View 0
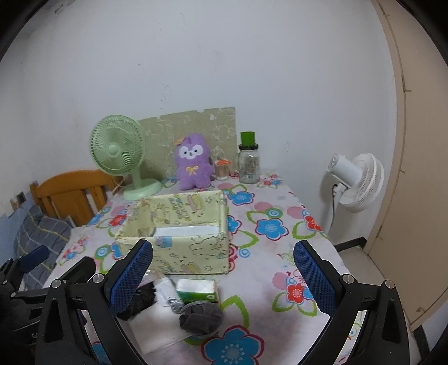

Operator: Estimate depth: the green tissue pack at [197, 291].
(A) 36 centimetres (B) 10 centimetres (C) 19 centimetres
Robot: (C) 19 centimetres
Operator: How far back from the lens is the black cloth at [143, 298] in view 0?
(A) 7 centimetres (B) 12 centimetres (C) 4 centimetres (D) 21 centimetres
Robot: (D) 21 centimetres
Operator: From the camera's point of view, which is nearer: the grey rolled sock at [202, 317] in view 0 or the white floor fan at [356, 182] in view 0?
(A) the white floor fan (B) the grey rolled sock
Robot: (B) the grey rolled sock
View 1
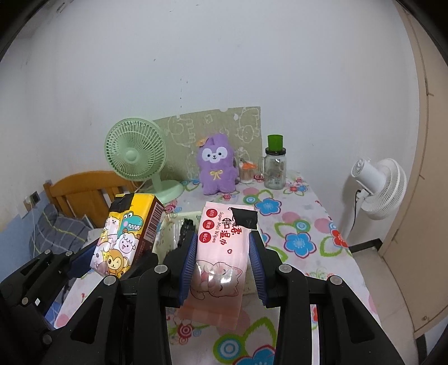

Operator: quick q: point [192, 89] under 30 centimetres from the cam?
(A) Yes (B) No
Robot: (B) No
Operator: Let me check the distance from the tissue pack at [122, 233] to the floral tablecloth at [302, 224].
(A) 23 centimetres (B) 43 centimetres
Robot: (B) 43 centimetres
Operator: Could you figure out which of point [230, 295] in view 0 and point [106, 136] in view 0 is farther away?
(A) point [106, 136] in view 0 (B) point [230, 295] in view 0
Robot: (A) point [106, 136] in view 0
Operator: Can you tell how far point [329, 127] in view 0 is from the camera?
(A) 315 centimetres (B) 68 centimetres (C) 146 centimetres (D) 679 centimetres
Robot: (B) 68 centimetres
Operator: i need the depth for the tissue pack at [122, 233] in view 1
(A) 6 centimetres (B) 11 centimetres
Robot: (B) 11 centimetres
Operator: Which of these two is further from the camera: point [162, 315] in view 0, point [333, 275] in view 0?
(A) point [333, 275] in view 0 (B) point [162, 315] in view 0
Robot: (B) point [162, 315] in view 0
